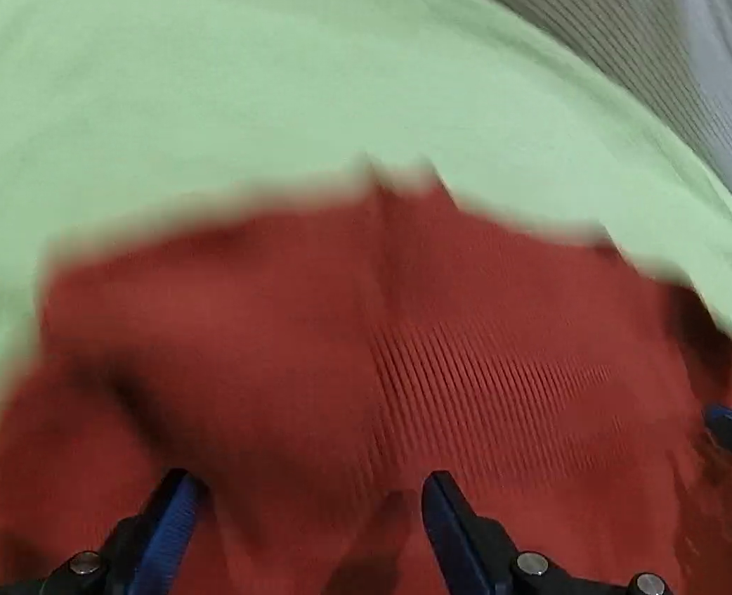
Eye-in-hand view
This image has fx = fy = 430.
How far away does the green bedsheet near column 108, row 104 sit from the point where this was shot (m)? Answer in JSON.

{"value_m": 0.194}

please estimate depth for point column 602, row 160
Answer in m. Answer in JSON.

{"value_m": 0.360}

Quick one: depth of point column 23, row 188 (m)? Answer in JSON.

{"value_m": 0.157}

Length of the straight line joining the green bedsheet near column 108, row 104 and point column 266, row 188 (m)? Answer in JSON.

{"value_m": 0.109}

